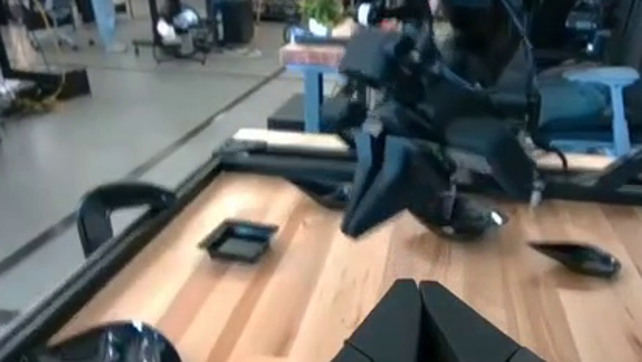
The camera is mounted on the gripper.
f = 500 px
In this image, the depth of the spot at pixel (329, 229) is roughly 573 millimeters.
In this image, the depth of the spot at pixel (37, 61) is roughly 5349 millimeters.
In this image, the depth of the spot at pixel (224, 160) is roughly 728 millimeters.
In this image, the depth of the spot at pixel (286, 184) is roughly 690 millimeters.
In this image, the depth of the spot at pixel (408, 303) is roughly 89 millimeters.
